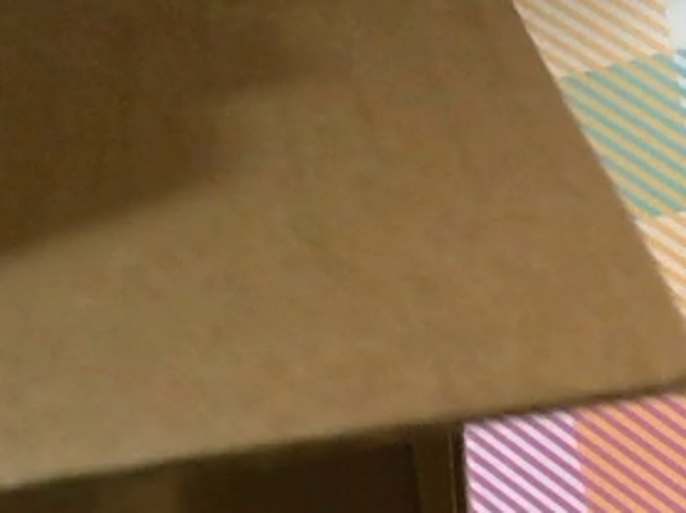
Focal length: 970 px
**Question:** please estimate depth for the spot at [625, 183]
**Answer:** 52.4cm

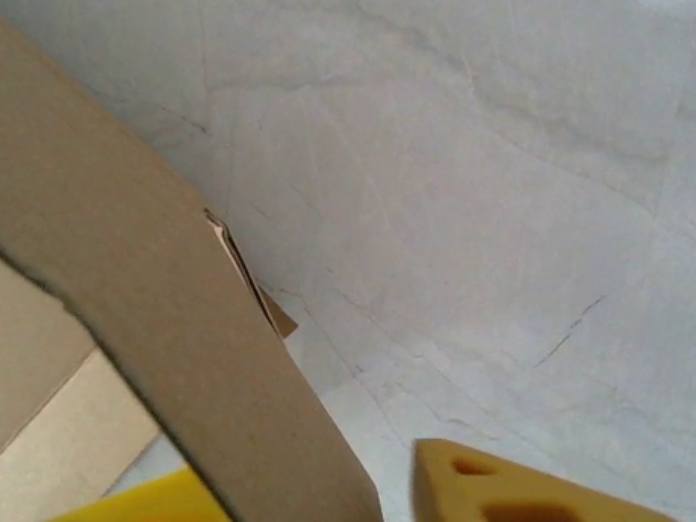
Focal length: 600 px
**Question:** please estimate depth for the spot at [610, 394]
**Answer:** 28.2cm

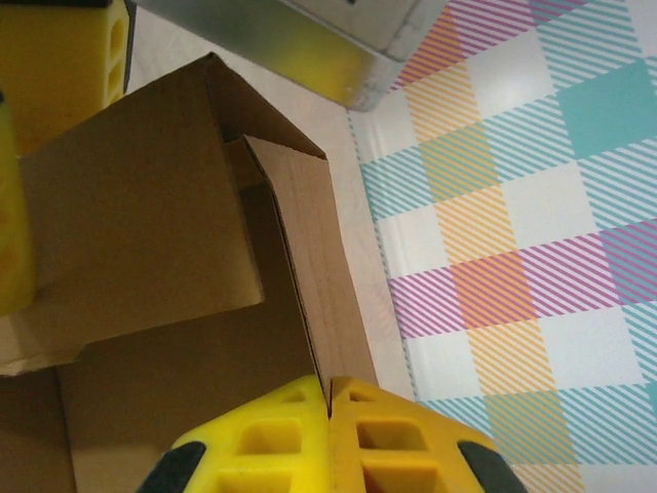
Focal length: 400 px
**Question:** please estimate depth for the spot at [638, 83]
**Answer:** 44.6cm

